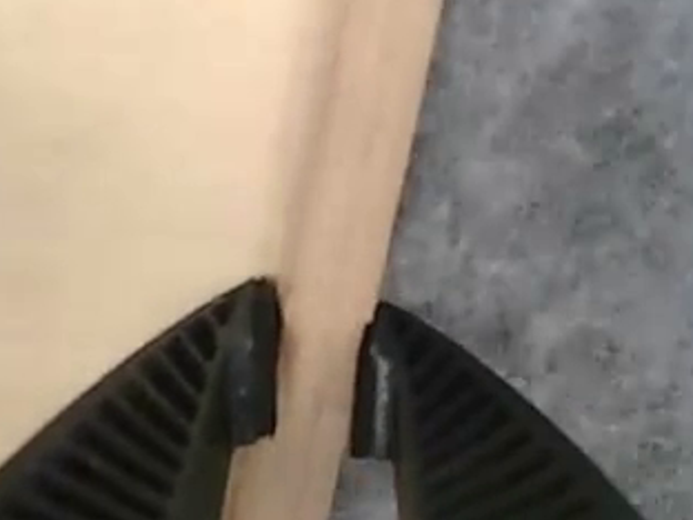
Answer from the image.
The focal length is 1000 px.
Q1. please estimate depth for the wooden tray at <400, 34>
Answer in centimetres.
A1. 10.2

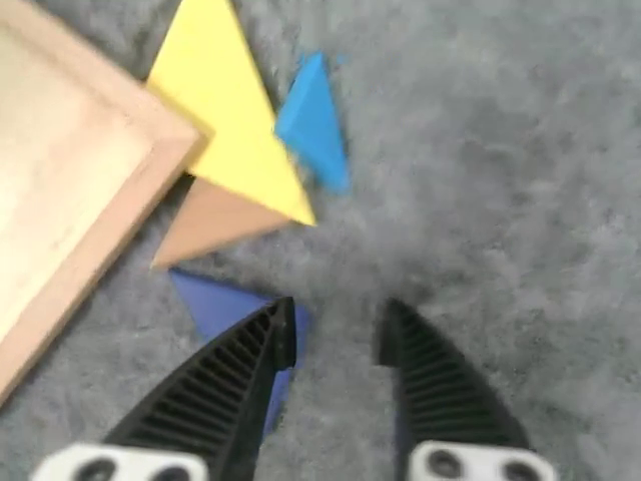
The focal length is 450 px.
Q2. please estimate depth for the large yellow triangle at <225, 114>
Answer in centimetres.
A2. 15.2

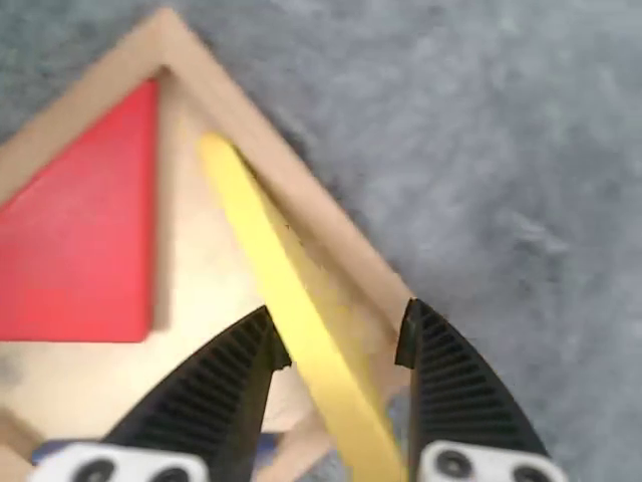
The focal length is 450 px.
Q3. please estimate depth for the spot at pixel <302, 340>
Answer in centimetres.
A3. 9.4

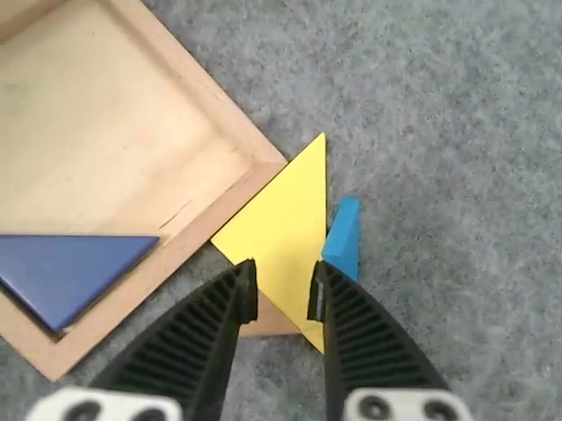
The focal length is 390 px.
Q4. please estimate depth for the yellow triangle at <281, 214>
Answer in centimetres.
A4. 17.0

